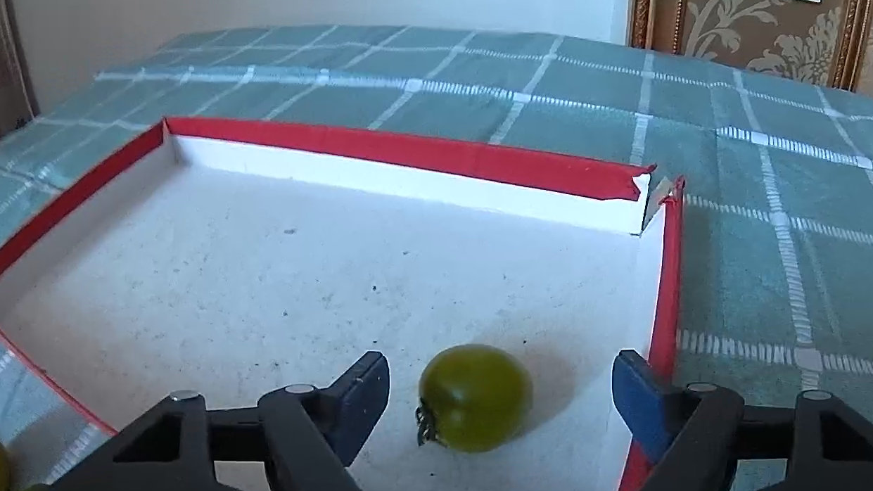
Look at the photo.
Relative to the red box at pixel <394, 152>, the green tomato at pixel <475, 398> in camera depth is closer.
The vertical direction in the picture that takes the green tomato at pixel <475, 398> to the red box at pixel <394, 152> is up.
